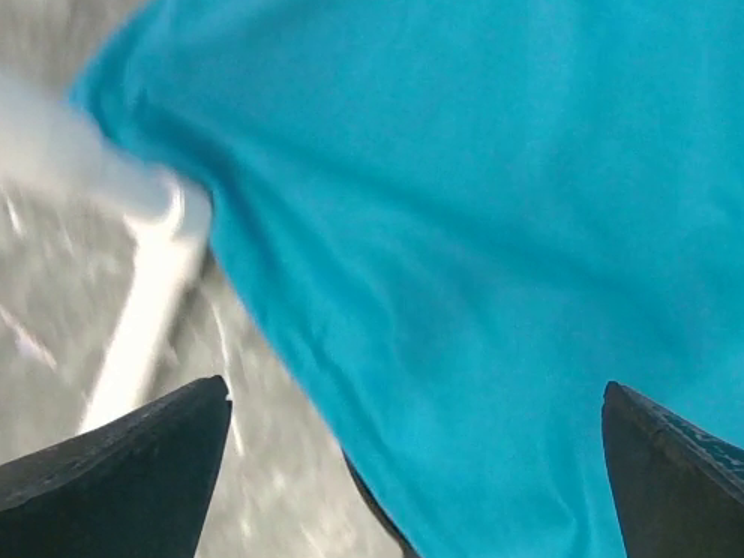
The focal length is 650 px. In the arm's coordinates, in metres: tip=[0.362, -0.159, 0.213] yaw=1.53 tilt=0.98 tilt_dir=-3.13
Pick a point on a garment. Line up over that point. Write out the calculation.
Garment: at (686, 177)
Where the gripper would land: (455, 387)
Offset right in the image ~ 0.120 m
Offset up in the image ~ 0.110 m
Image right, in the arm's axes = (cos(yaw), sin(yaw)) = (cos(1.53), sin(1.53)) = (0.041, 0.999)
Image up, in the arm's axes = (-sin(yaw), cos(yaw)) = (-0.999, 0.041)
Move = offset right * image right + offset up * image up = 0.120 * (0.041, 0.999) + 0.110 * (-0.999, 0.041) = (-0.105, 0.124) m
Goal = tip + move = (0.362, -0.159) + (-0.105, 0.124) = (0.257, -0.035) m
Distance to move = sqrt((-0.105)**2 + 0.124**2) = 0.162 m
Lined up before the move (within 0.02 m)? 0.162 >= 0.02, so no
